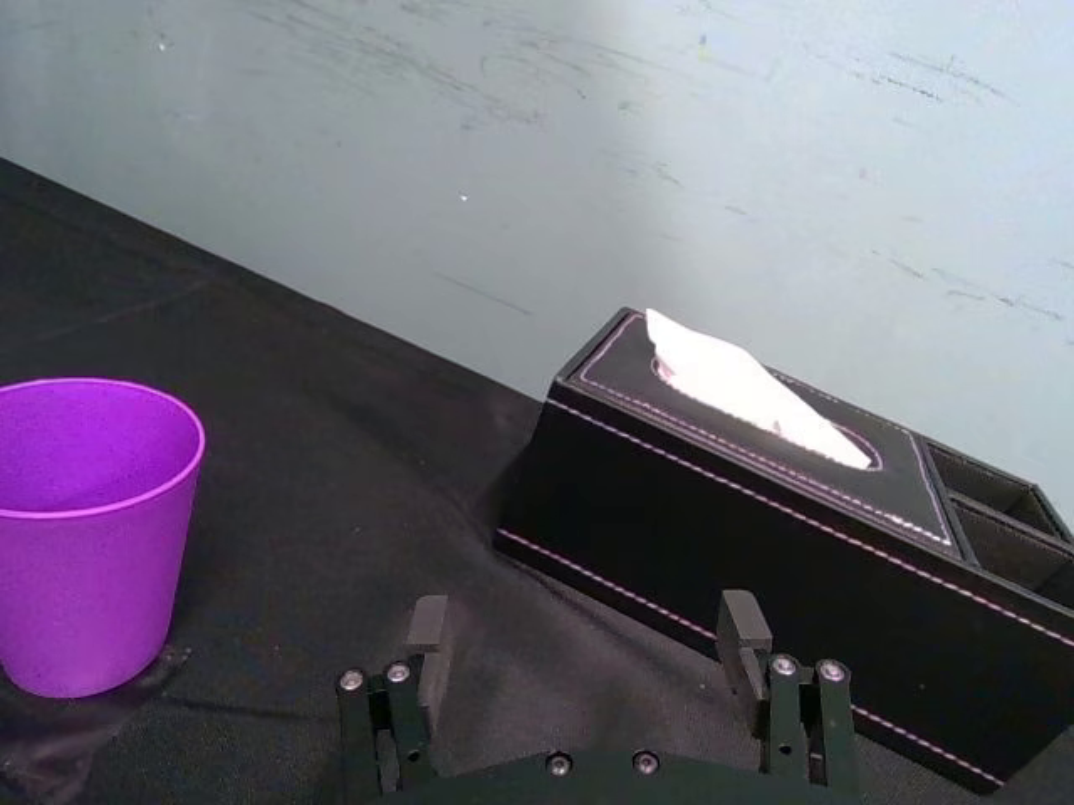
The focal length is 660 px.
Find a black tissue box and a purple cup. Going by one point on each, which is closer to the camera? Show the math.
Black tissue box: pixel (755, 555), depth ~ 26.9 cm
Purple cup: pixel (93, 529), depth ~ 16.0 cm
Comparison: 16.0 < 26.9
Closer to the camera: purple cup
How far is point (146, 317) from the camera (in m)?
0.39
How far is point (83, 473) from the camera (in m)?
0.21
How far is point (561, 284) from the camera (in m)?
0.69
